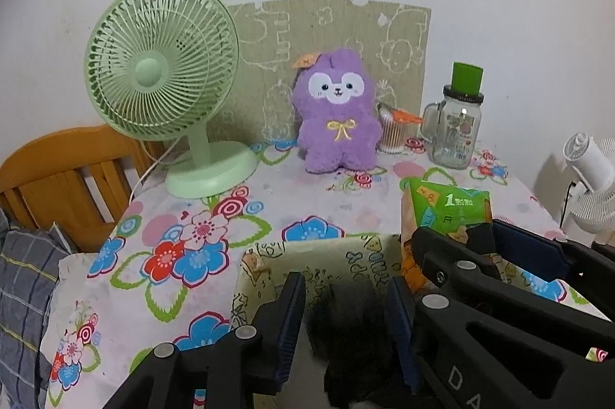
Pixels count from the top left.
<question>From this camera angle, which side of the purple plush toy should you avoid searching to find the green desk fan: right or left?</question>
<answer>right</answer>
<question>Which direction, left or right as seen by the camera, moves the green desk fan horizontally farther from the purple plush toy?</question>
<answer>left</answer>
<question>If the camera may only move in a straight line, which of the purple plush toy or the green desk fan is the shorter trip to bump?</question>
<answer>the green desk fan</answer>
